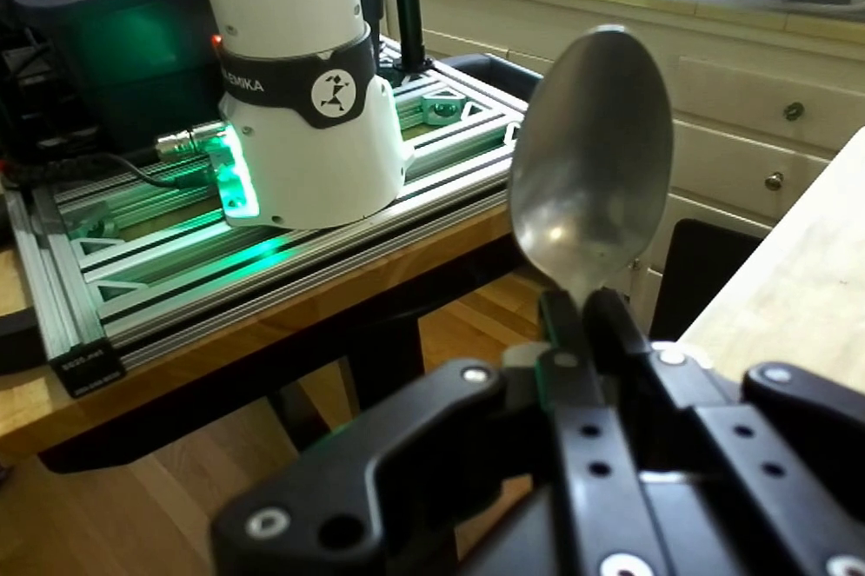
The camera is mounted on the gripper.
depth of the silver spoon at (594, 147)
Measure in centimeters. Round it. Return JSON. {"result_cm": 17}
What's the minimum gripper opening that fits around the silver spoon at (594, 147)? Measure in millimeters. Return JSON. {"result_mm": 41}
